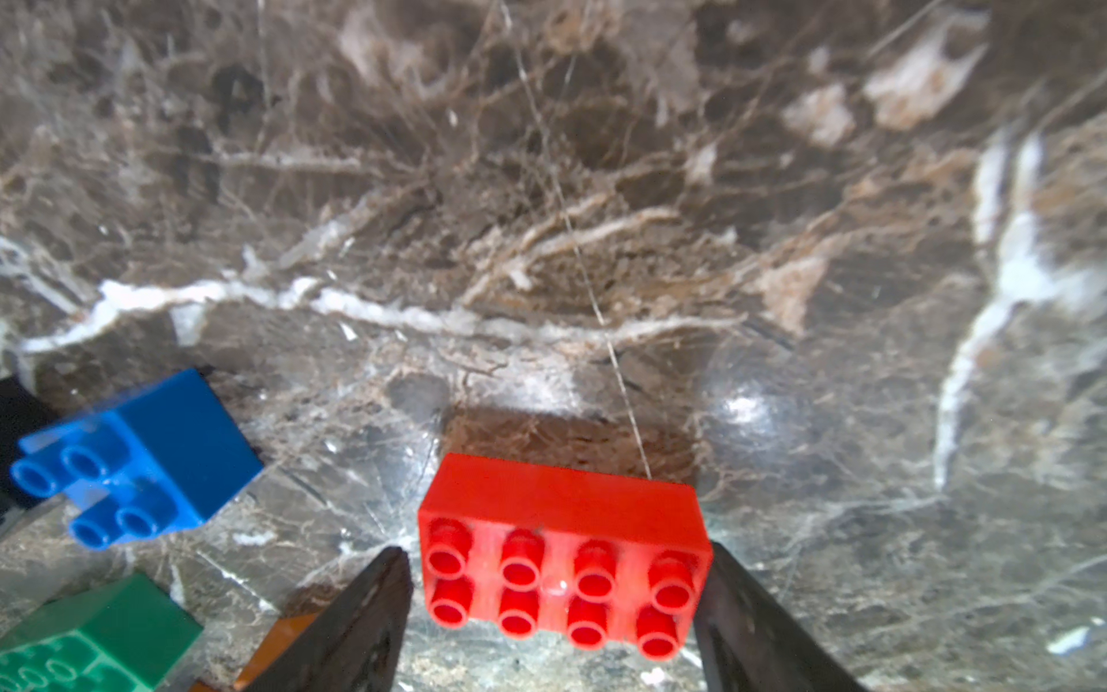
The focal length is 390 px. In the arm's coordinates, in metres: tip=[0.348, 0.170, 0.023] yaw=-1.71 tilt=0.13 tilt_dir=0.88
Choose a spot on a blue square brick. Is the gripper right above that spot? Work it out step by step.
Blue square brick: at (147, 462)
Where the gripper would land: (555, 564)
Offset right in the image ≈ -0.093 m
Offset up in the image ≈ 0.026 m
Image right, in the arm's axes = (cos(yaw), sin(yaw)) = (cos(-1.71), sin(-1.71)) = (-0.139, -0.990)
Image up, in the arm's axes = (-sin(yaw), cos(yaw)) = (0.990, -0.139)
Move = offset right × image right + offset up × image up = -0.093 × (-0.139, -0.990) + 0.026 × (0.990, -0.139) = (0.039, 0.088) m
New position = tip + move = (0.348, 0.170) + (0.039, 0.088) = (0.387, 0.258) m
Distance to move = √(0.039² + 0.088²) = 0.096 m
Lined up (within 0.02 m)? 0.096 ≥ 0.02, so no
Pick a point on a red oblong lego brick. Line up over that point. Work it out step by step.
Red oblong lego brick: at (620, 534)
Where the gripper would land: (555, 564)
Offset right in the image ≈ 0.015 m
Offset up in the image ≈ 0.017 m
Image right, in the arm's axes = (cos(yaw), sin(yaw)) = (cos(-1.71), sin(-1.71)) = (-0.139, -0.990)
Image up, in the arm's axes = (-sin(yaw), cos(yaw)) = (0.990, -0.139)
Move = offset right × image right + offset up × image up = 0.015 × (-0.139, -0.990) + 0.017 × (0.990, -0.139) = (0.015, -0.017) m
New position = tip + move = (0.348, 0.170) + (0.015, -0.017) = (0.363, 0.153) m
Distance to move = √(0.015² + (-0.017)²) = 0.023 m
Already lined up (within 0.02 m)? 0.023 ≥ 0.02, so no
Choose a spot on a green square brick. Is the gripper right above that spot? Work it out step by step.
Green square brick: at (105, 640)
Where the gripper would land: (555, 564)
Offset right in the image ≈ -0.146 m
Offset up in the image ≈ -0.048 m
Image right, in the arm's axes = (cos(yaw), sin(yaw)) = (cos(-1.71), sin(-1.71)) = (-0.139, -0.990)
Image up, in the arm's axes = (-sin(yaw), cos(yaw)) = (0.990, -0.139)
Move = offset right × image right + offset up × image up = -0.146 × (-0.139, -0.990) + (-0.048) × (0.990, -0.139) = (-0.027, 0.151) m
New position = tip + move = (0.348, 0.170) + (-0.027, 0.151) = (0.321, 0.321) m
Distance to move = √((-0.027)² + 0.151²) = 0.153 m
Lined up (within 0.02 m)? 0.153 ≥ 0.02, so no
